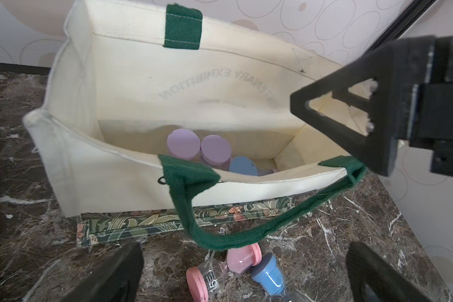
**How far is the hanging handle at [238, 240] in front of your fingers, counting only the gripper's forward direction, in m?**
approx. 0.110m

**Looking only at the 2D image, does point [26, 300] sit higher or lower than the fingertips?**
lower

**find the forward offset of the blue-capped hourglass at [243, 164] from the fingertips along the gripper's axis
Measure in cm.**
approx. 18.9cm

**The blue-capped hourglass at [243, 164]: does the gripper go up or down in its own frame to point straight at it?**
down

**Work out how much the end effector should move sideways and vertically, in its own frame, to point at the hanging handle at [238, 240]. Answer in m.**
0.006m to the left / 0.133m down

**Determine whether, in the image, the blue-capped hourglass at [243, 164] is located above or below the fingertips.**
above

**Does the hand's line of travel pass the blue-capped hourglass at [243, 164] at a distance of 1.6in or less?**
nope

